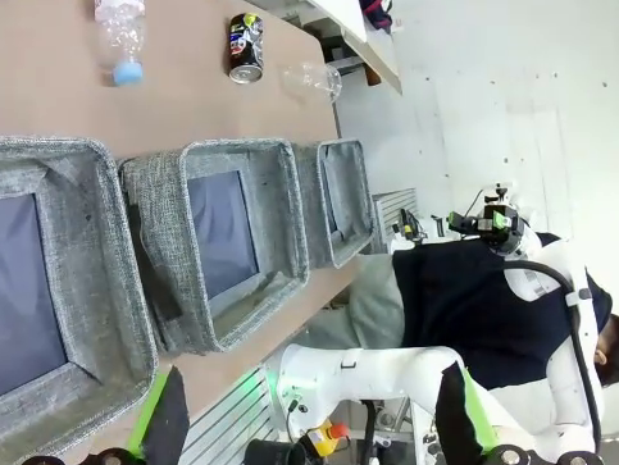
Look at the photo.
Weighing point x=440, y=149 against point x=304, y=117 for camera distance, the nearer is point x=304, y=117.
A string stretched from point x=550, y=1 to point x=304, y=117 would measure 3.08m.
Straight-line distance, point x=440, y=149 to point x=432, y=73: 0.59m.
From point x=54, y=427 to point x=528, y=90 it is 3.58m.
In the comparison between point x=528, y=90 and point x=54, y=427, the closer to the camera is point x=54, y=427.
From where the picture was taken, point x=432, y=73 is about 3.39m away.
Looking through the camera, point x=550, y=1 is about 2.90m away.
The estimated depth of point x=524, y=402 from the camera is 3.46m.
